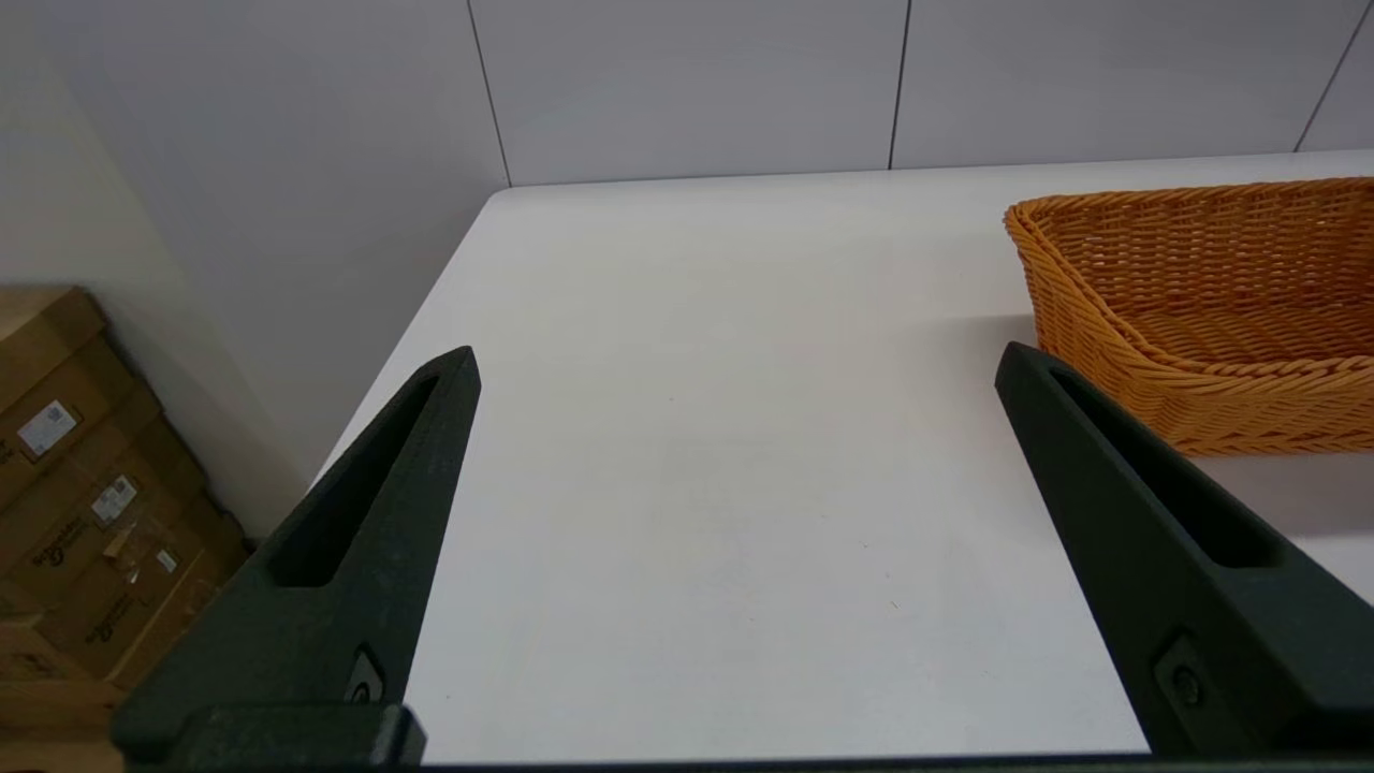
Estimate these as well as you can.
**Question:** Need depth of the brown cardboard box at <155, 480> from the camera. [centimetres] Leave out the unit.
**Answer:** 92.9

